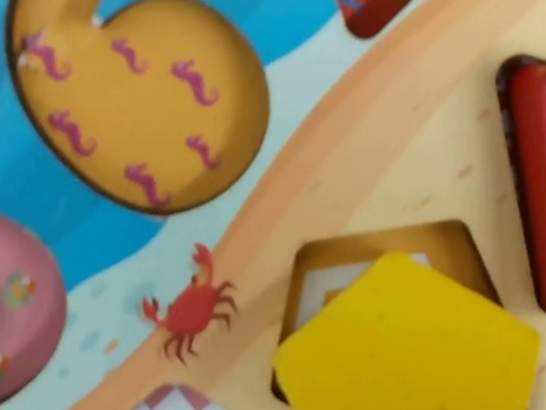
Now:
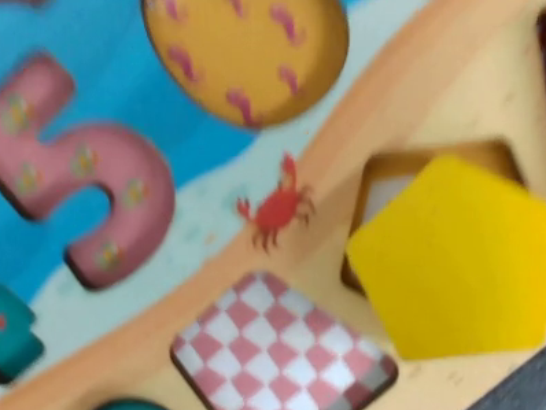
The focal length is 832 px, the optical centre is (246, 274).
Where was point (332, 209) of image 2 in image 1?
[258, 308]
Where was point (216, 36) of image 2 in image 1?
[107, 100]
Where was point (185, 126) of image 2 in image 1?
[74, 212]
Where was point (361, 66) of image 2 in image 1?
[287, 133]
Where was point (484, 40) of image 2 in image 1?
[436, 100]
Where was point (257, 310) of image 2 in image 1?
out of view
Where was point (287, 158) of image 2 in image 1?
[201, 249]
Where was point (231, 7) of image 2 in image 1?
[124, 65]
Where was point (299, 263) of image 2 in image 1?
[223, 371]
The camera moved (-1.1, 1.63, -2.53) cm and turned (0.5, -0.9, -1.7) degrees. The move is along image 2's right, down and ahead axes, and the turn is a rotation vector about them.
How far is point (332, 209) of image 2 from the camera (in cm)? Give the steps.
In image 1: (258, 308)
Lens distortion: small
Without the rotation = (258, 308) rotated by (-0.5, 0.9, 1.7) degrees = (270, 316)
Shift in y = 316 - 209 = 107 px
Pixels from centre = 316 - 274 = 42 px
Depth = (focal length · move down - pixels from centre · move ahead) / shift = (832 · 1.63 - 42 · (-2.53)) / 107 = (1356.16 - (-106.26)) / 107 = 1462.42 / 107 = 13.7 cm
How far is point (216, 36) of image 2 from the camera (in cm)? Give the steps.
In image 1: (107, 100)
Lens distortion: small
Without the rotation = (107, 100) rotated by (-0.5, 0.9, 1.7) degrees = (126, 104)
Shift in x = 126 - 216 = -90 px
Pixels from centre = 126 - 246 = -120 px
Depth = (focal length · move right - pixels from centre · move ahead) / shift = (832 · (-1.1) - (-120) · (-2.53)) / (-90) = (-915.2 - 303.6) / (-90) = -1218.8 / (-90) = 13.5 cm
